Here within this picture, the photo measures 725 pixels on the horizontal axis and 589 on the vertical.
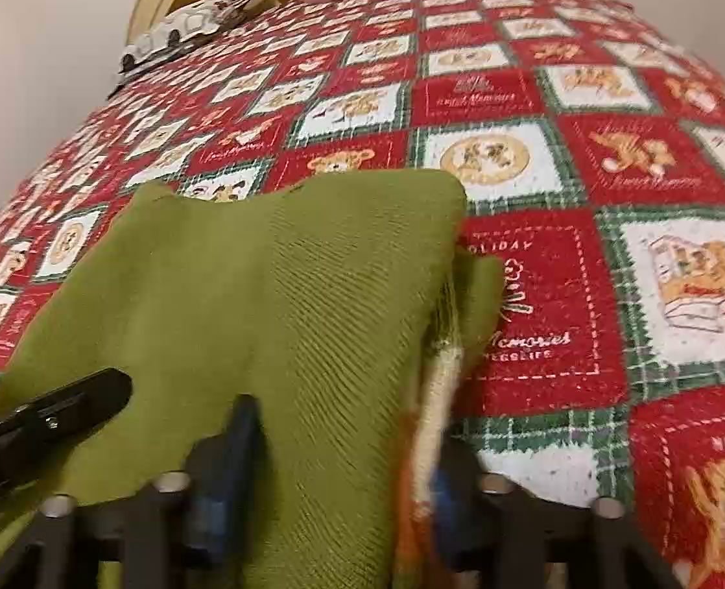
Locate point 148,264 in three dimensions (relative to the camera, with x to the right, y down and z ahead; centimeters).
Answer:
(-10.5, -1.6, 17.6)

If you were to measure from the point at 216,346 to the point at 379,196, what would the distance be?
0.255 ft

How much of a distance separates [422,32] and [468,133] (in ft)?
0.992

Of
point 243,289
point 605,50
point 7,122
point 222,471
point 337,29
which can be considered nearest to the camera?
point 222,471

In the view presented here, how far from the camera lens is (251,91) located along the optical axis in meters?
0.428

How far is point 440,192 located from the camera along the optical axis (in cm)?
12.6

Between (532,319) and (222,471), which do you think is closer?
(222,471)

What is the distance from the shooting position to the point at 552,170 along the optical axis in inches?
7.49

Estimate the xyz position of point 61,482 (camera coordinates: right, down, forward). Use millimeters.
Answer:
(-117, 74, 112)

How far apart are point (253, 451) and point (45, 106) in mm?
2247

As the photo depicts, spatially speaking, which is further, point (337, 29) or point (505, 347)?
point (337, 29)

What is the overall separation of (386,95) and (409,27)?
0.827 feet

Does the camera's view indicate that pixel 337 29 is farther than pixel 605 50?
Yes

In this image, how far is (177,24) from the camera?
1022 millimetres

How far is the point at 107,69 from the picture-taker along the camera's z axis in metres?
1.434

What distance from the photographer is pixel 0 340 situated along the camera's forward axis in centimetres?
24.3

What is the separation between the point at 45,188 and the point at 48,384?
62.9 centimetres

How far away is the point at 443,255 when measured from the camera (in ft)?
0.366

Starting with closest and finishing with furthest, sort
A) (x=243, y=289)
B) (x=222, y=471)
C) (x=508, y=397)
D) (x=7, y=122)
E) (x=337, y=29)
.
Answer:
(x=222, y=471), (x=508, y=397), (x=243, y=289), (x=337, y=29), (x=7, y=122)

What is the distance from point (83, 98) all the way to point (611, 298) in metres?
2.346

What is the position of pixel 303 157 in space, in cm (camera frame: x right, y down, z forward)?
(-4.0, -9.6, 26.7)

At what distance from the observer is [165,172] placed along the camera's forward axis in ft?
1.094

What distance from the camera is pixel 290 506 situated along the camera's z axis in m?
0.084
